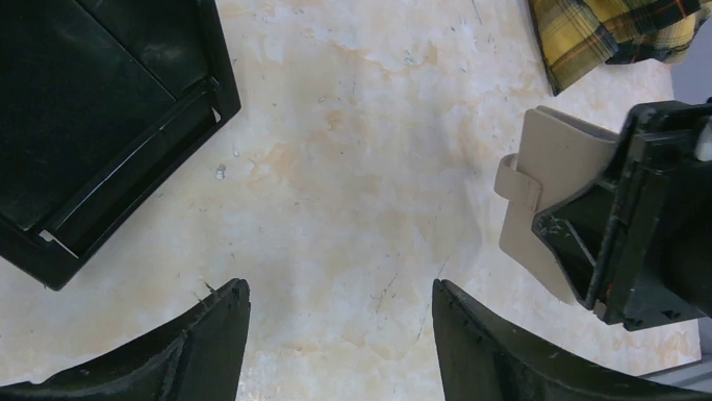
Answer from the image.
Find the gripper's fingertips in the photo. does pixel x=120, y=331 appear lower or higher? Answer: lower
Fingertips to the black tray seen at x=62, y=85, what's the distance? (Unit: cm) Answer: 16.7
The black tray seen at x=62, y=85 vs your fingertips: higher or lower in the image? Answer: higher
